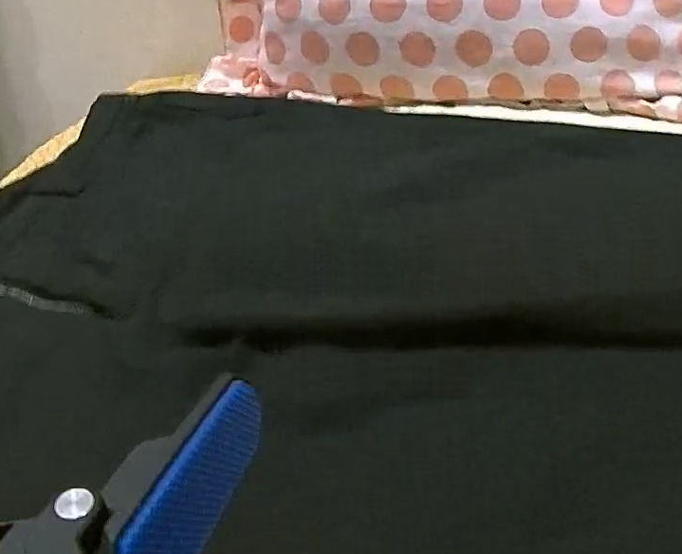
whats closer to the camera the long black fabric pants seen at (x=506, y=281) or point (x=463, y=113)
Reply in plain English.
Looking at the long black fabric pants seen at (x=506, y=281) and point (x=463, y=113), the camera sits closer to the long black fabric pants seen at (x=506, y=281).
Identify the one closer to the camera: point (x=454, y=251) or point (x=326, y=92). Reply in plain English.
The nearer to the camera, of point (x=454, y=251) and point (x=326, y=92), is point (x=454, y=251).
Depth to point (x=341, y=442), please. Reply in plain English.
In this image, the depth of point (x=341, y=442) is roughly 21 cm.
Could you estimate how far point (x=29, y=409) is from the camera? Reply in plain English.
Point (x=29, y=409) sits 23 cm from the camera.
From the camera, how far is point (x=596, y=215)? Reply in plain English.
Along the camera's viewing axis, point (x=596, y=215) is 27 cm out.
What's the camera's distance to point (x=411, y=115)? Reply in plain English.
In this image, the depth of point (x=411, y=115) is roughly 40 cm.
If you stretched a string from point (x=29, y=409) straight to the long black fabric pants seen at (x=506, y=281), how long would it be? Reply in plain English.
In the real scene, point (x=29, y=409) and the long black fabric pants seen at (x=506, y=281) are separated by 22 cm, point to point.
